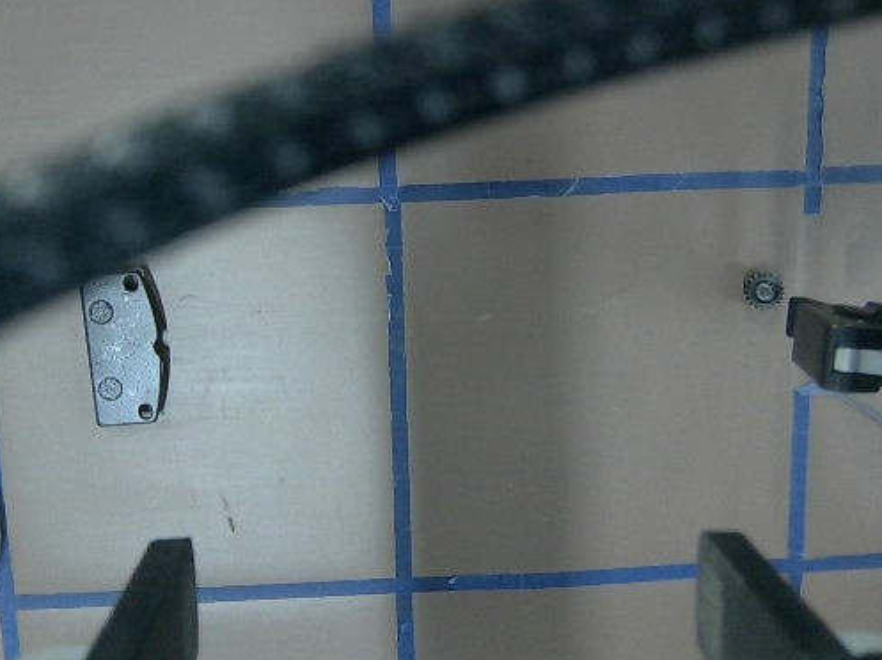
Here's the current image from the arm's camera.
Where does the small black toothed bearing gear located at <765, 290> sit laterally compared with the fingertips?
0.210 m to the right.
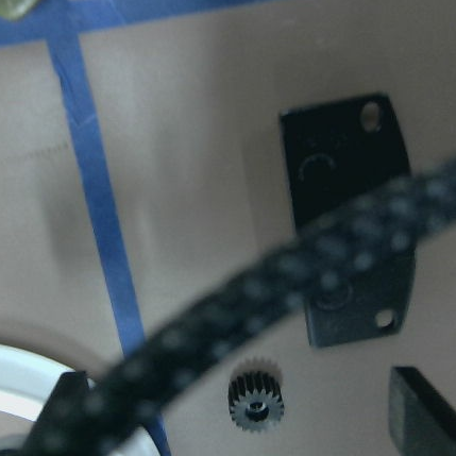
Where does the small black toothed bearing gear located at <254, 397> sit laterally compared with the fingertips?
0.010 m to the right.
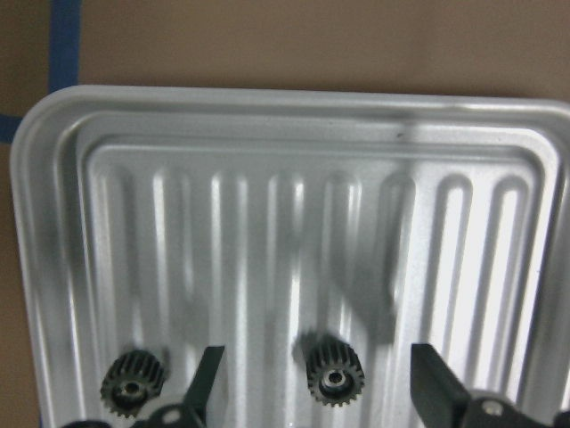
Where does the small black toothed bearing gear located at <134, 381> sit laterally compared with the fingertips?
0.068 m to the left.
